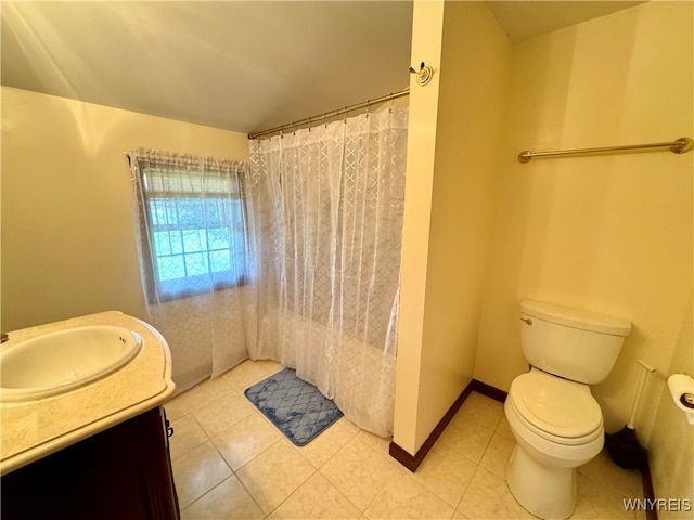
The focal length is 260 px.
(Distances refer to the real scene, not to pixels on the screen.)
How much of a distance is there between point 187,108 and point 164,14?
57cm

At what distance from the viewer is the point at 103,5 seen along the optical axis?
1.08m

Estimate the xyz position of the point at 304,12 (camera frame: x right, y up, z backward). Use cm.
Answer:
(-20, 113, -120)

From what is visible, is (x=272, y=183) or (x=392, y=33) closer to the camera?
(x=392, y=33)

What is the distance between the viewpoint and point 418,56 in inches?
39.9

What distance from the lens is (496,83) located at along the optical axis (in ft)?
4.65

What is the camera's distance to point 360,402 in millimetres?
1619

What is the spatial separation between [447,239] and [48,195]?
2.05 meters

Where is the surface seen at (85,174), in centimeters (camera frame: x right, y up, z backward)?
(-146, 48, -147)

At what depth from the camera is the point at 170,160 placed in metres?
1.71

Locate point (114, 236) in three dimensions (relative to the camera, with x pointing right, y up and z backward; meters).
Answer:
(-1.41, 0.14, -1.60)

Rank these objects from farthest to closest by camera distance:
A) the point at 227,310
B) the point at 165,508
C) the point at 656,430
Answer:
the point at 227,310 > the point at 656,430 > the point at 165,508

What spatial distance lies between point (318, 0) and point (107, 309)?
79.8 inches

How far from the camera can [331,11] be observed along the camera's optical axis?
120 cm

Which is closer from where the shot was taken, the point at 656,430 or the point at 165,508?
the point at 165,508

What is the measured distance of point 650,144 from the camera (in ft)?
3.99

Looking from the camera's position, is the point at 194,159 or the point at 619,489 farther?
the point at 194,159

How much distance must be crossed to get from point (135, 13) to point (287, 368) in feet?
7.47

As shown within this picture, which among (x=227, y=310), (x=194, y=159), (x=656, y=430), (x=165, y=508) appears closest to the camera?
(x=165, y=508)

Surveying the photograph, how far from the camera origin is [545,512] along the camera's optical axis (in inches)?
45.7

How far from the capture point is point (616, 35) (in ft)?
4.11

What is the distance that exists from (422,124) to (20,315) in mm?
2177

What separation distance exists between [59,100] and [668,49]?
291 centimetres
